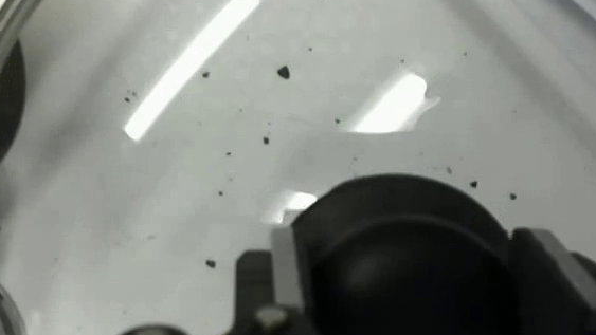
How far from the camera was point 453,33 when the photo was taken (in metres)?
0.36

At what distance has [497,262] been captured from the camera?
0.538 ft

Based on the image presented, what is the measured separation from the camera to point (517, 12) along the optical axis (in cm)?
35.7

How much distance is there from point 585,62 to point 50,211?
0.840ft

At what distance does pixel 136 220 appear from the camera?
361 mm

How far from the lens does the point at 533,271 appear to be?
0.16m

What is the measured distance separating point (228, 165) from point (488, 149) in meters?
0.12

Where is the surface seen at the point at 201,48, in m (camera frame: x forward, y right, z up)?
(0.353, -0.044, 0.054)

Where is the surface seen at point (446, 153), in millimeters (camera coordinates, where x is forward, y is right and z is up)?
(366, 69, 6)

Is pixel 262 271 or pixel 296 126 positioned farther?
pixel 296 126

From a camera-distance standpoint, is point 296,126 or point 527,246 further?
point 296,126

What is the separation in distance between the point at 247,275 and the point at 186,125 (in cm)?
21.6

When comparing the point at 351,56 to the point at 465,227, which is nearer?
the point at 465,227

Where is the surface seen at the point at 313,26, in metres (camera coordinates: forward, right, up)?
(0.354, 0.007, 0.064)

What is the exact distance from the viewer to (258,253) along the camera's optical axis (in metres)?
0.16

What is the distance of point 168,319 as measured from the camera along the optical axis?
1.209 feet

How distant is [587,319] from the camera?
0.13m

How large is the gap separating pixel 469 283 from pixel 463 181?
21.1cm

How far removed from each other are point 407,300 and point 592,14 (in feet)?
0.77

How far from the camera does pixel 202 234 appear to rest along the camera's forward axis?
0.36 meters

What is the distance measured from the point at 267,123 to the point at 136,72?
0.210ft
